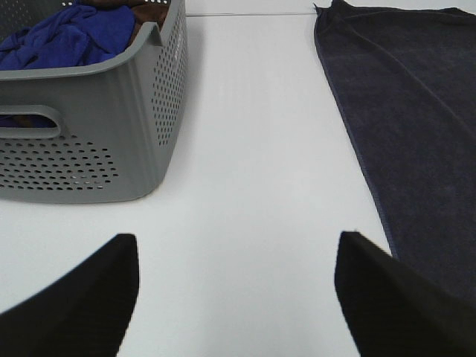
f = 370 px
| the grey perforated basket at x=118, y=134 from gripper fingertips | 244 mm |
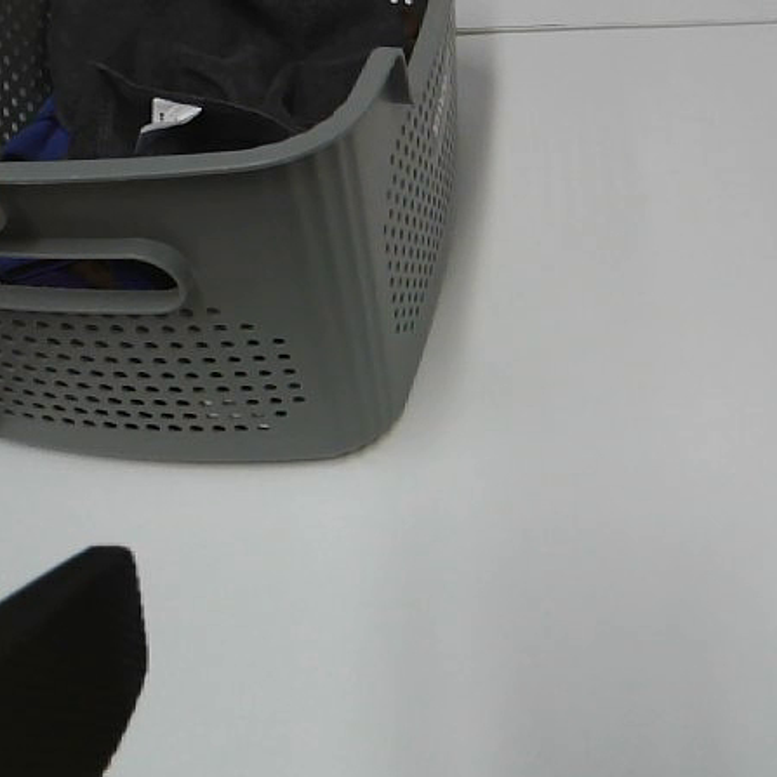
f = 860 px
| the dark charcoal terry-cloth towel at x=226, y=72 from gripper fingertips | 438 mm |
